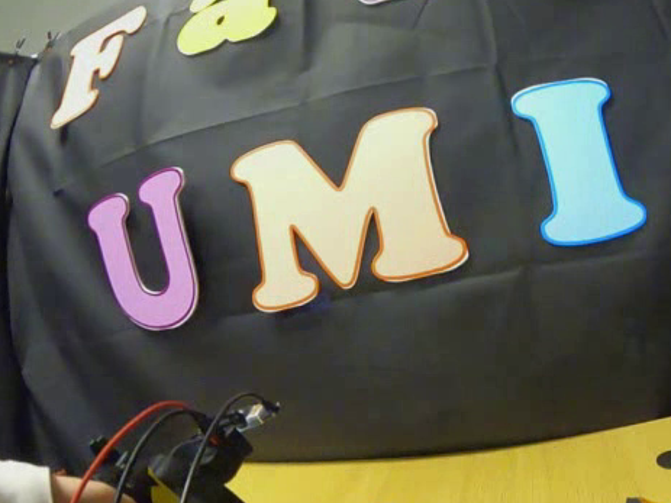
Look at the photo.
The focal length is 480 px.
Of the spot at pixel (x=583, y=235) and the spot at pixel (x=260, y=187), nearest the camera position is the spot at pixel (x=583, y=235).
Of the spot at pixel (x=570, y=18) and the spot at pixel (x=154, y=123), the camera is farther from the spot at pixel (x=154, y=123).
In the real scene, the spot at pixel (x=570, y=18) and the spot at pixel (x=341, y=431) are separated by 89.3 centimetres, point to point.
The straight-line distance between the spot at pixel (x=154, y=123) and the spot at pixel (x=531, y=458) is 96.8 centimetres.
The distance between the lens and the spot at pixel (x=386, y=241) is 70.5 centimetres.
The range from the camera to the spot at pixel (x=531, y=458) is 58.8 centimetres.
